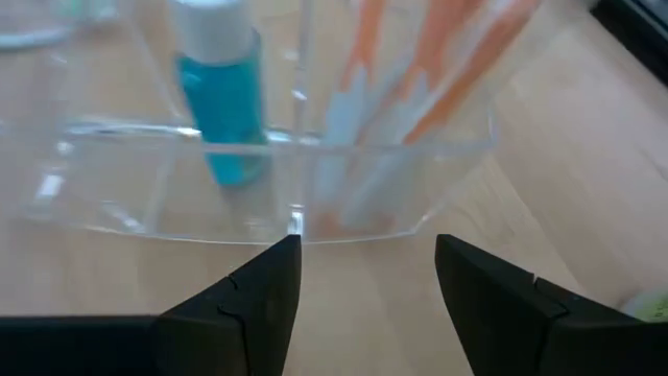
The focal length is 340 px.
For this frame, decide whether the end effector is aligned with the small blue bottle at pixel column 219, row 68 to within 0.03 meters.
No.
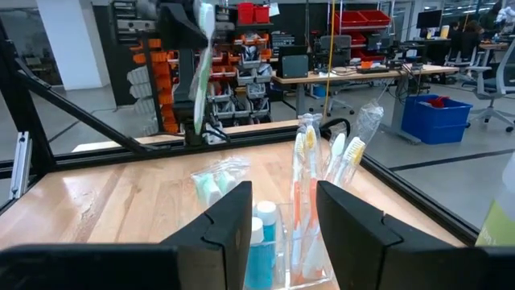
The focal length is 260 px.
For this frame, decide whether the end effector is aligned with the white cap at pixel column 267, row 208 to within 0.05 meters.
No.
